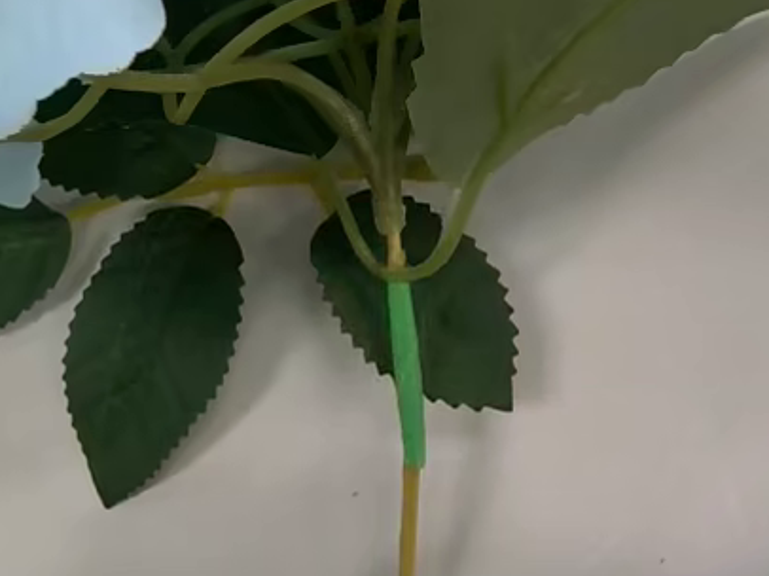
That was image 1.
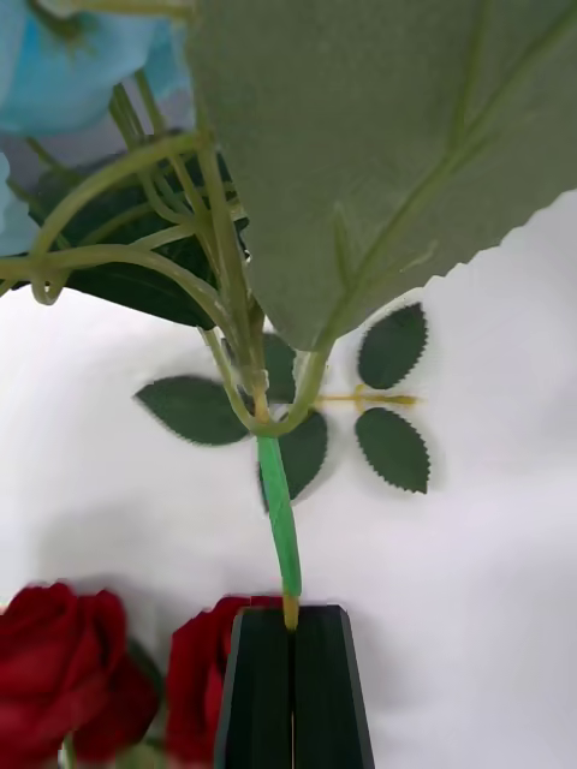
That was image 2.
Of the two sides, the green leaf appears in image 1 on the left.
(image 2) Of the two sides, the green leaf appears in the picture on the right.
